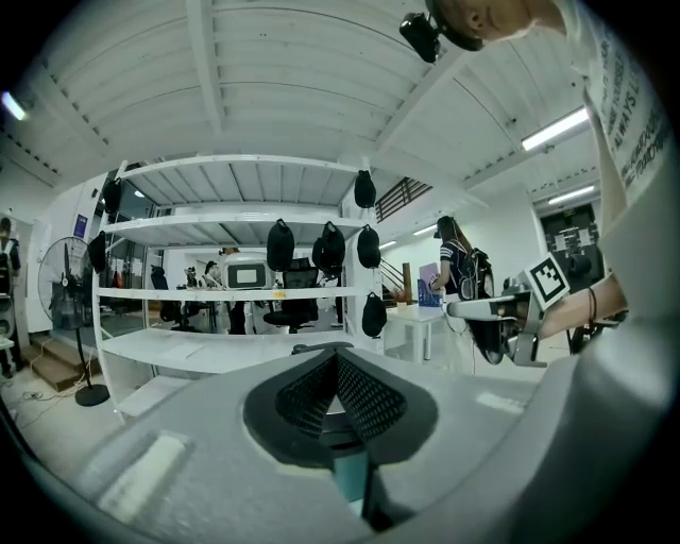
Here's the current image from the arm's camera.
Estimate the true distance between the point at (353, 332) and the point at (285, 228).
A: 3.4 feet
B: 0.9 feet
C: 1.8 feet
A
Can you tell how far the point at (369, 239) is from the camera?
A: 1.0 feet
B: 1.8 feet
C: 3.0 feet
C
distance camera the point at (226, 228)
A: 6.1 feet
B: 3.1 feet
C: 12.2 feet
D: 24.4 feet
B
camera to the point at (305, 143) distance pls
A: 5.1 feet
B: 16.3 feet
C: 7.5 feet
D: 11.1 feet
A
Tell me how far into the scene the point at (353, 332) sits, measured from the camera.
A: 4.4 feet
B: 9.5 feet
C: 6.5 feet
A
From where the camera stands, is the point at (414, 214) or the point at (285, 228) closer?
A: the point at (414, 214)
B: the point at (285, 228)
B
